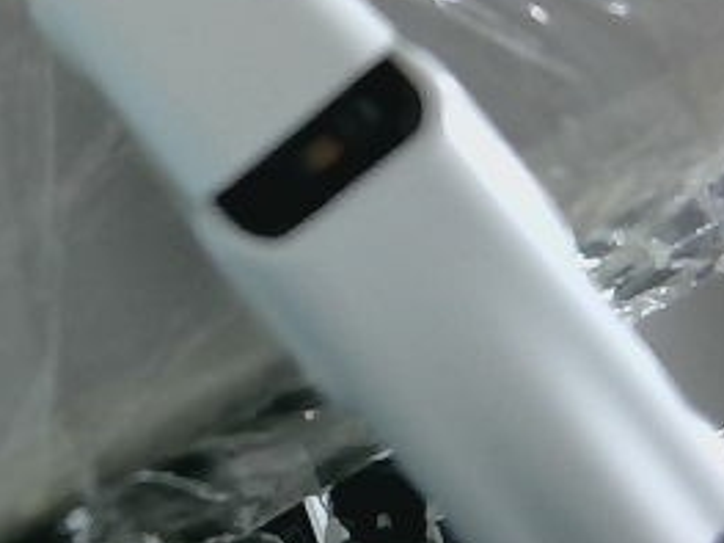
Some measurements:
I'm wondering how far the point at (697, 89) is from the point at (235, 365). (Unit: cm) 4.2
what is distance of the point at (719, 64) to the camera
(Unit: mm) 102
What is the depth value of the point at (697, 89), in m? 0.101
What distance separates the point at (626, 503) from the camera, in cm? 7.0
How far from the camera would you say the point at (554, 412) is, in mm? 71
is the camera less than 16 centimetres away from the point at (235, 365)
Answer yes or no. Yes.
